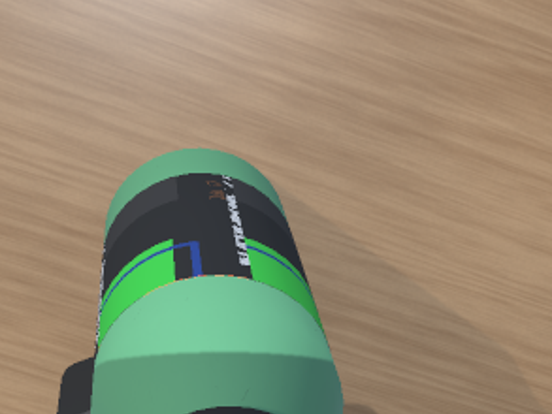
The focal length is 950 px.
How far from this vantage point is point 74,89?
0.667 feet

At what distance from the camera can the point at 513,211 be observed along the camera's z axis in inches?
9.02

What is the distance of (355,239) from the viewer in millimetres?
227

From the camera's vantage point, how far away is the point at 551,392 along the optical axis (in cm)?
25.2

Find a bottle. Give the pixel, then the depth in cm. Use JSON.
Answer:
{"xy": [215, 396], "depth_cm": 13.7}

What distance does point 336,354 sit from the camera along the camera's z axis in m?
0.240

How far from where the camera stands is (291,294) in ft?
0.533
